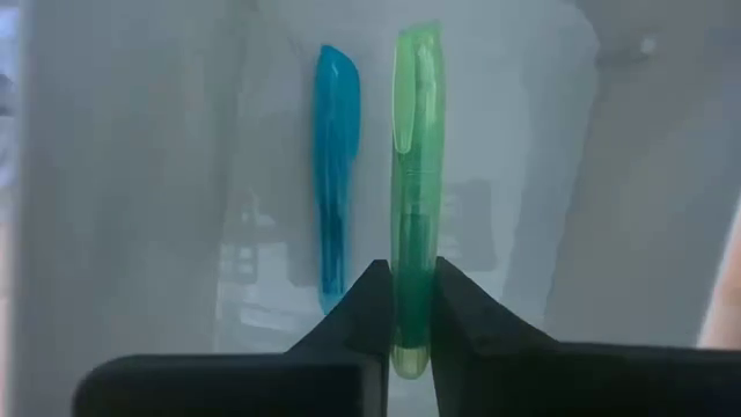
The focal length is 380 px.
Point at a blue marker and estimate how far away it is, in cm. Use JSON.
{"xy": [336, 174], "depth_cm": 12.8}
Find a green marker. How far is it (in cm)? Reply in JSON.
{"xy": [413, 174], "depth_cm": 8.7}
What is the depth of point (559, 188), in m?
0.14
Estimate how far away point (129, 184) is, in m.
0.13
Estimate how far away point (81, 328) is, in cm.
13.3
